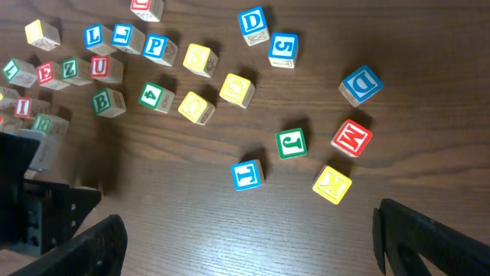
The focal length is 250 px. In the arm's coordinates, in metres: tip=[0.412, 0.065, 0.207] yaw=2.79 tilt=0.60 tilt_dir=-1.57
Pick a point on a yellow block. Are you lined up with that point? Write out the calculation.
Yellow block: at (332, 184)
Spot straight below the gripper: (283, 188)
Offset right in the image ≈ 0.053 m
Offset up in the image ≈ 0.008 m
Image right, in the arm's axes = (cos(yaw), sin(yaw)) = (cos(2.79), sin(2.79)) = (-0.939, 0.344)
Image up, in the arm's axes = (-sin(yaw), cos(yaw)) = (-0.344, -0.939)
Move = offset right * image right + offset up * image up = 0.053 * (-0.939, 0.344) + 0.008 * (-0.344, -0.939) = (-0.053, 0.011) m
Target = tip + move = (0.412, 0.065) + (-0.053, 0.011) = (0.359, 0.076) m
Distance to move = sqrt((-0.053)^2 + 0.011^2) = 0.054 m
Lined up (within 0.02 m)? 0.054 >= 0.02, so no
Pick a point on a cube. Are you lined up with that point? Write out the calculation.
Cube: at (196, 108)
Spot straight below the gripper: (283, 188)
Offset right in the image ≈ -0.103 m
Offset up in the image ≈ 0.095 m
Image right, in the arm's axes = (cos(yaw), sin(yaw)) = (cos(2.79), sin(2.79)) = (-0.939, 0.344)
Image up, in the arm's axes = (-sin(yaw), cos(yaw)) = (-0.344, -0.939)
Move = offset right * image right + offset up * image up = -0.103 * (-0.939, 0.344) + 0.095 * (-0.344, -0.939) = (0.064, -0.125) m
Target = tip + move = (0.412, 0.065) + (0.064, -0.125) = (0.476, -0.060) m
Distance to move = sqrt(0.064^2 + (-0.125)^2) = 0.140 m
Lined up (within 0.02 m)? 0.140 >= 0.02, so no
